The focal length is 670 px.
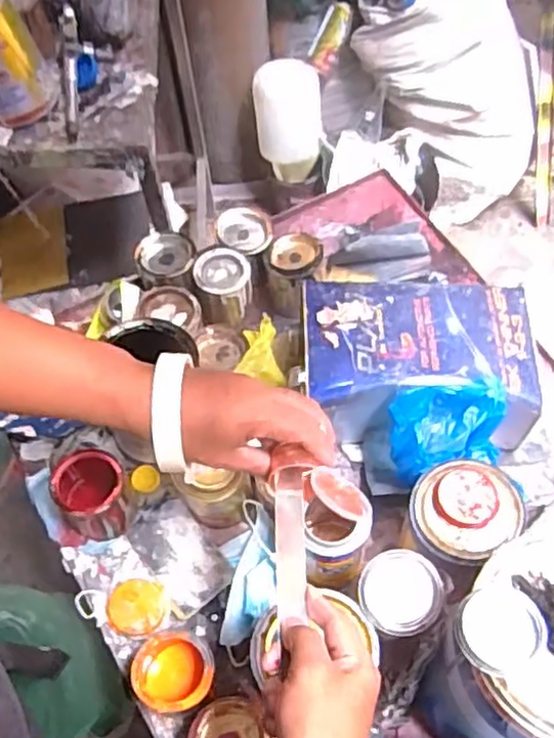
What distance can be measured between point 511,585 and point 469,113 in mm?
1548

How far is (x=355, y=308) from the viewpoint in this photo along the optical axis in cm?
72.9

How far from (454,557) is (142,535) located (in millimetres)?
333

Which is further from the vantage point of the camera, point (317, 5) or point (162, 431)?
point (317, 5)

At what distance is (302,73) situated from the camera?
169.5cm

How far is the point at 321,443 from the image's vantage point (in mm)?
481

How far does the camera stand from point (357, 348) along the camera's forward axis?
2.299 ft

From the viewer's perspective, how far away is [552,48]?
1.75m

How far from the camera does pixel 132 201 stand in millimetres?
1560

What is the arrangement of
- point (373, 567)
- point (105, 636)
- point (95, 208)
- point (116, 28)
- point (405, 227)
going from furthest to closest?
point (95, 208) → point (116, 28) → point (405, 227) → point (105, 636) → point (373, 567)

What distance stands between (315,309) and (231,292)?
0.409ft

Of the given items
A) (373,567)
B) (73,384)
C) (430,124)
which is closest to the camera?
(73,384)

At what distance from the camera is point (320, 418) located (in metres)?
0.49

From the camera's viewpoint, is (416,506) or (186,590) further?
(186,590)

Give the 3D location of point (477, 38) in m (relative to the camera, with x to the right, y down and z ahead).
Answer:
(0.465, -0.735, 1.653)

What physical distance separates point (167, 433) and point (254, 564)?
0.25 meters

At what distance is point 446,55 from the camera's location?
65.39 inches

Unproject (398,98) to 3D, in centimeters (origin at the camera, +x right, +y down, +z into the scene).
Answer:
(30.0, -63.2, 173.1)

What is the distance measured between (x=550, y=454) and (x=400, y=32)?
116.5 cm

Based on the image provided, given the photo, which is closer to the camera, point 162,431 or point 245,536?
point 162,431

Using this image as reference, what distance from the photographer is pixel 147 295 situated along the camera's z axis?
80.2 cm

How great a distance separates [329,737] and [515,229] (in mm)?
1818

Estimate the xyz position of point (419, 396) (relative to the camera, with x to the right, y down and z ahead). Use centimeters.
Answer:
(14.4, 3.1, 66.7)
